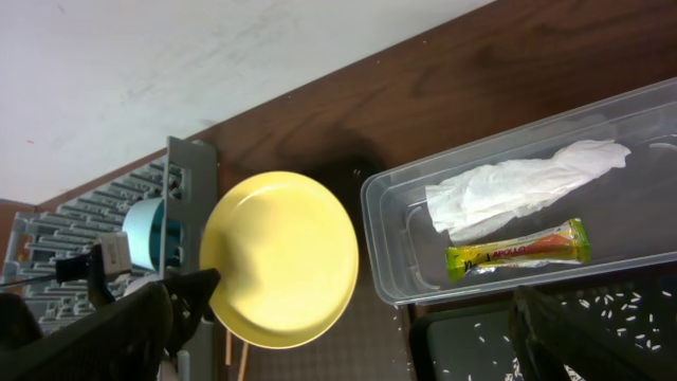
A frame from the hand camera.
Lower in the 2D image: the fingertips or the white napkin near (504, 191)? the fingertips
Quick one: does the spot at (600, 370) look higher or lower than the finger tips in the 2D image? lower
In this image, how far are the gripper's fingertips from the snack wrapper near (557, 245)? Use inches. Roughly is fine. 13 inches
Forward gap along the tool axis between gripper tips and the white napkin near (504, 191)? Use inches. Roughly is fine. 10 inches
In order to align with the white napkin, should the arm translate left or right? right
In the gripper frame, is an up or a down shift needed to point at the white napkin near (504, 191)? down
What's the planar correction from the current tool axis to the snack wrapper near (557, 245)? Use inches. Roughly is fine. right: 9 inches, down: 5 inches
